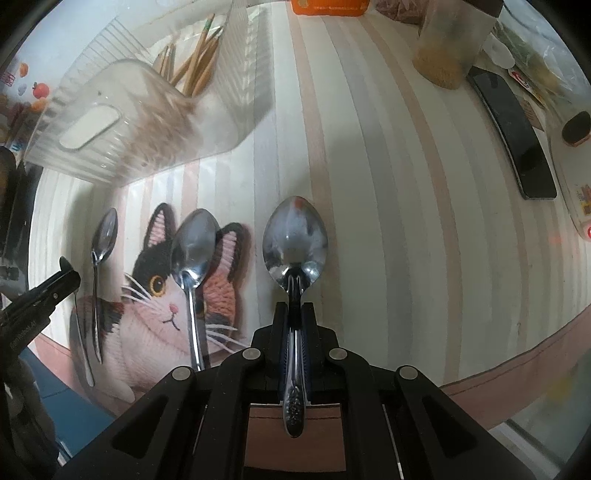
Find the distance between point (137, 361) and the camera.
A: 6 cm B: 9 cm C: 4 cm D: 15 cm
D
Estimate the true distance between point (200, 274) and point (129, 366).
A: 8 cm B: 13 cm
B
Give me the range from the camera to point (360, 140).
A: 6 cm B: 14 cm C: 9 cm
B
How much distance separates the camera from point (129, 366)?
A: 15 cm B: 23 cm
A
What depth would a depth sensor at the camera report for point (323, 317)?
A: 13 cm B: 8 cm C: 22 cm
A
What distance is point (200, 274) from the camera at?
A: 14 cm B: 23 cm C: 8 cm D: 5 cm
A
